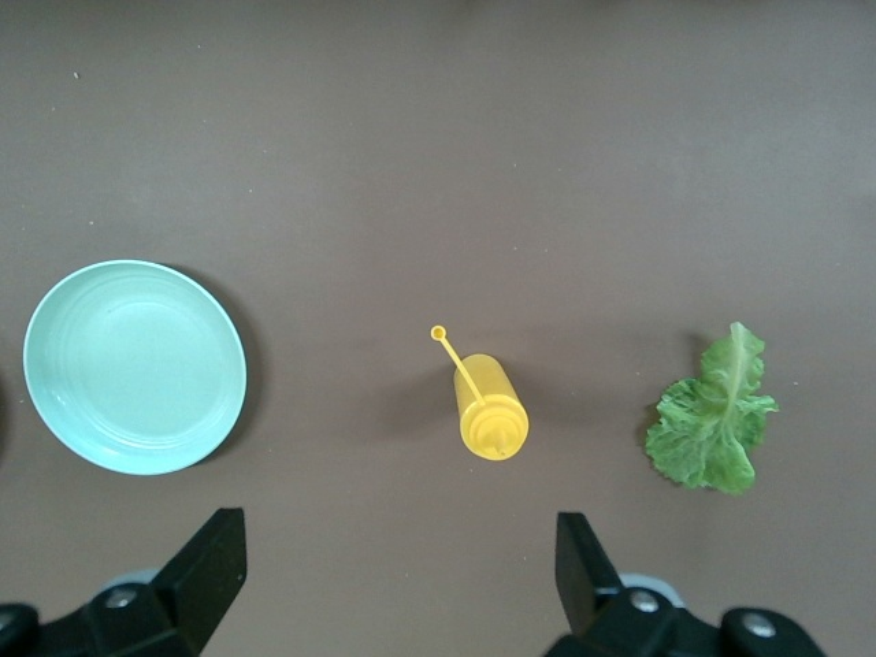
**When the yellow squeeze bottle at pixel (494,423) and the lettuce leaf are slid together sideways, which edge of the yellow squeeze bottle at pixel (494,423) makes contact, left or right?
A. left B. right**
B.

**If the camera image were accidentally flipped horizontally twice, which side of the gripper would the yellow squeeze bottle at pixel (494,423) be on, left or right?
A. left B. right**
B.

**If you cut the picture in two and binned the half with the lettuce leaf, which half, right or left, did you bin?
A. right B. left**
A.

